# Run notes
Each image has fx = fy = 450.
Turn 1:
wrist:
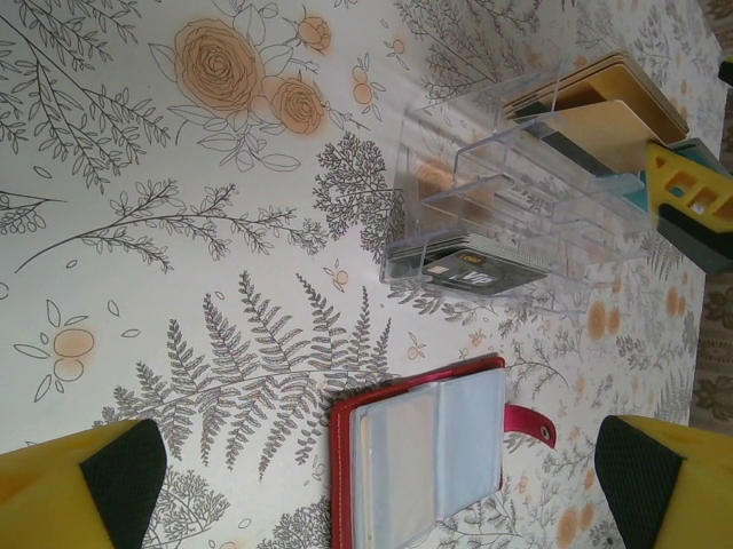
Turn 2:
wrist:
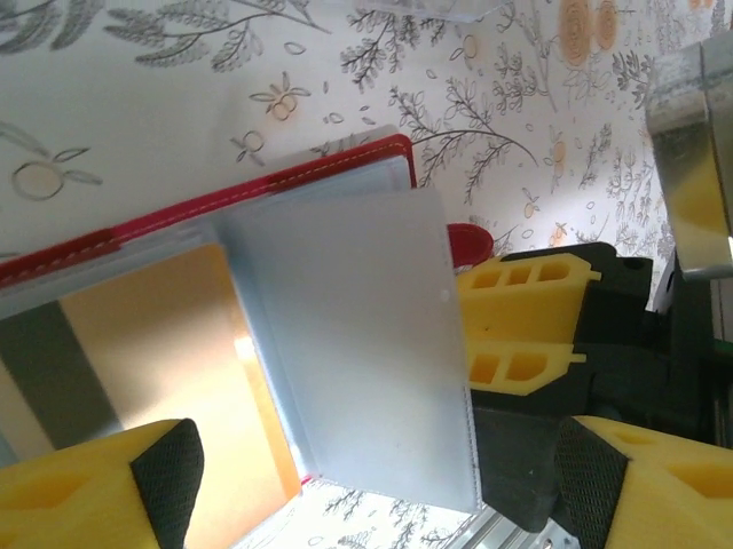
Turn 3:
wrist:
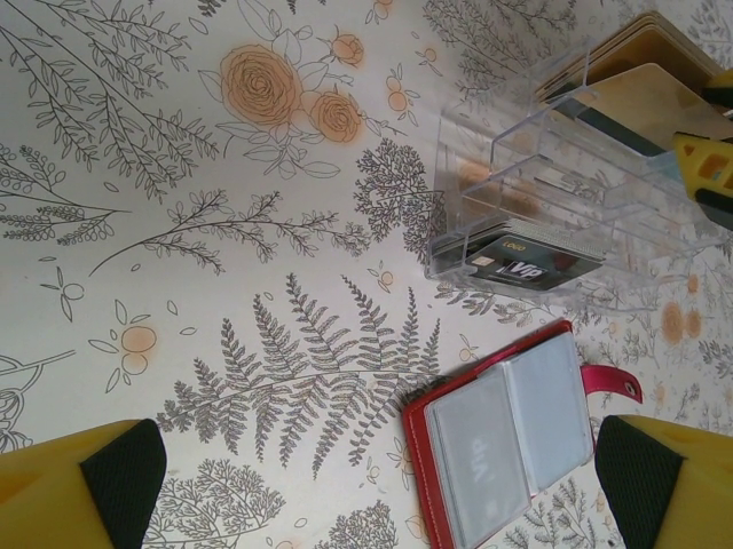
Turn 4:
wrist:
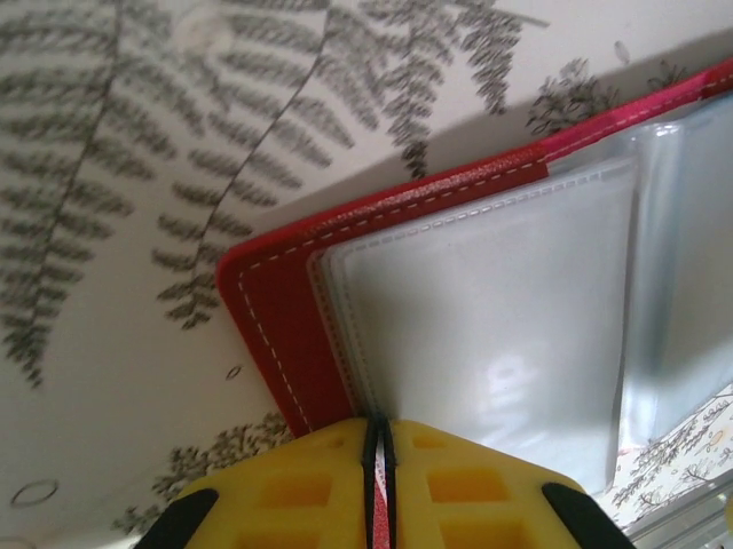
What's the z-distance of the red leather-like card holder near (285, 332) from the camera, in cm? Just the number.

7.8

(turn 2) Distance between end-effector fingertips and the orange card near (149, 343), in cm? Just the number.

5.7

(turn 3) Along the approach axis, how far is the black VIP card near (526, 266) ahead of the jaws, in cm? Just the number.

16.5

